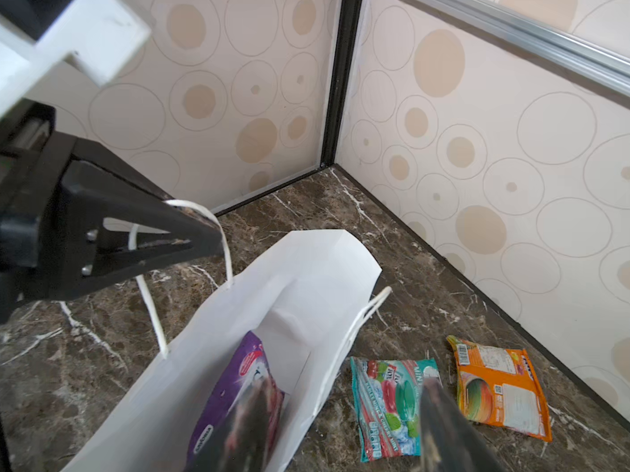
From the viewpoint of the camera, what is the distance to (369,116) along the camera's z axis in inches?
27.59

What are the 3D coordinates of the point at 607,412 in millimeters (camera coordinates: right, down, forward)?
(518, 292, 491)

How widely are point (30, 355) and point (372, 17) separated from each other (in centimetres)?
78.5

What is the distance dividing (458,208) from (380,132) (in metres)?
0.24

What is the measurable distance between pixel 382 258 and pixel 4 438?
0.61m

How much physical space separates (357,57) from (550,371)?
71.5cm

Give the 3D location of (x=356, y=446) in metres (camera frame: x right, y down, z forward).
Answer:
(0.061, 0.282, 0.433)

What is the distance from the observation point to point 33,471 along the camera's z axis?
0.40m

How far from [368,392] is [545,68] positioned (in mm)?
522

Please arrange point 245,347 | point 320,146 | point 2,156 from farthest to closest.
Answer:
point 320,146, point 245,347, point 2,156

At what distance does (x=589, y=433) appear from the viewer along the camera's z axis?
466 mm

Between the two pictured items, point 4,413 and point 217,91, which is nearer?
point 4,413

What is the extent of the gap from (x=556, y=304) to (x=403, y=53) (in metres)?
0.54

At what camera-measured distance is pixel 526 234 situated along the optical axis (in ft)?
1.72

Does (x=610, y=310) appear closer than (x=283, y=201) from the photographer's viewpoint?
Yes

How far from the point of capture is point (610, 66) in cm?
33.1

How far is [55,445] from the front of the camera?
1.357 feet

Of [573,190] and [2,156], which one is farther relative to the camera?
[573,190]

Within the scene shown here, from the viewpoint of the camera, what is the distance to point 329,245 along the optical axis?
0.990 feet

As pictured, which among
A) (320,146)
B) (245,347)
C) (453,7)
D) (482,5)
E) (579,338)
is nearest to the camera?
(245,347)

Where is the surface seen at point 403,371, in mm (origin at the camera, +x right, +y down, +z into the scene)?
(141, 202, 471)

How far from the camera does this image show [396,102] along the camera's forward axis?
0.62 m

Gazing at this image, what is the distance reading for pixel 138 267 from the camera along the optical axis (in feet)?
0.58
